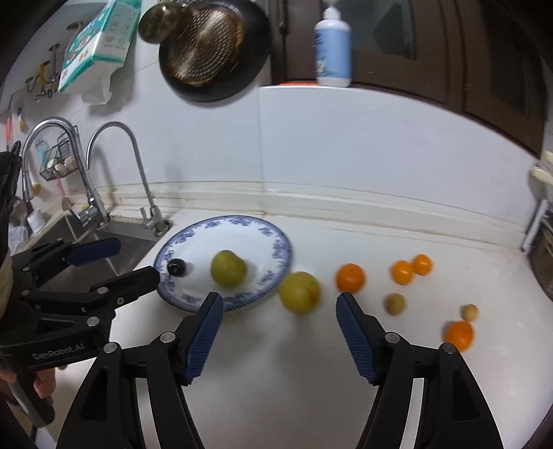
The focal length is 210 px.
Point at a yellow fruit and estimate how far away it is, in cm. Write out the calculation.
Location: (298, 289)
Edges: (298, 271), (298, 313)
Apparent size = 313 - 271 = 42 px
Real size: about 4.6 cm
Distance = focal length * real size / apparent size = 210 * 4.6 / 42 = 23.0 cm
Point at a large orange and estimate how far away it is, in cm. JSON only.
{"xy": [350, 276], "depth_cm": 24.6}
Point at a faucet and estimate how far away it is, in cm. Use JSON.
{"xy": [154, 223], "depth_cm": 38.5}
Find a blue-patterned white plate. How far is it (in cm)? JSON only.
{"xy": [256, 240], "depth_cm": 34.8}
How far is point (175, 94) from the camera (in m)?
0.32
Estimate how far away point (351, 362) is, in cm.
18.6
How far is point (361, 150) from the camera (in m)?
0.32
